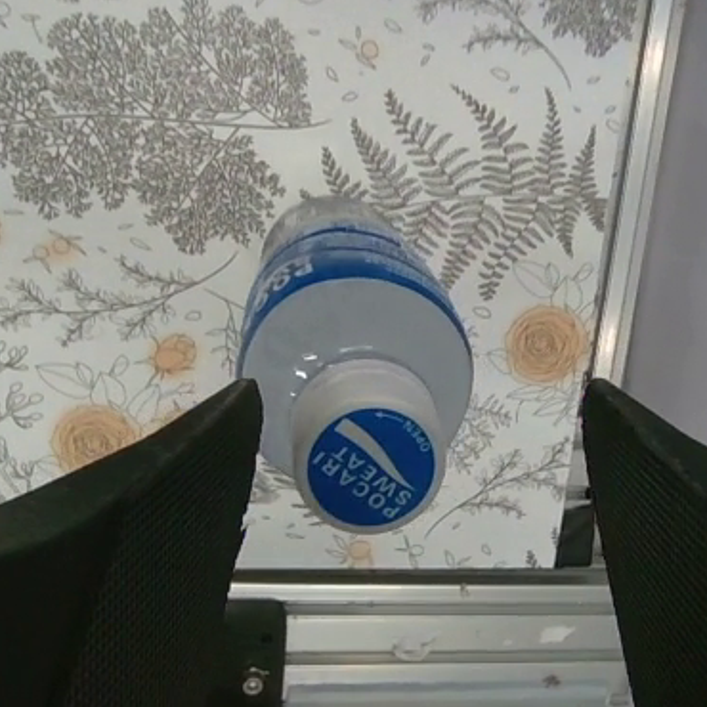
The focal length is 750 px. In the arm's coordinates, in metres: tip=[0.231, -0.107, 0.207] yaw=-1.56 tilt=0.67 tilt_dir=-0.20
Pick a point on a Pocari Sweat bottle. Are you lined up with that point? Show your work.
Pocari Sweat bottle: at (356, 352)
Spot straight below the gripper: (419, 391)
Error right in the picture ~ -0.011 m
Error up in the picture ~ 0.002 m
Picture right, in the arm's axes = (cos(yaw), sin(yaw)) = (cos(-1.56), sin(-1.56)) = (0.011, -1.000)
Picture up, in the arm's axes = (-sin(yaw), cos(yaw)) = (1.000, 0.011)
Move = error right * picture right + error up * picture up = -0.011 * (0.011, -1.000) + 0.002 * (1.000, 0.011) = (0.002, 0.011) m
Target = tip + move = (0.231, -0.107) + (0.002, 0.011) = (0.233, -0.096) m
Length of the move = sqrt(0.002**2 + 0.011**2) = 0.011 m
Lined up (within 0.02 m)? 0.011 < 0.02, so yes
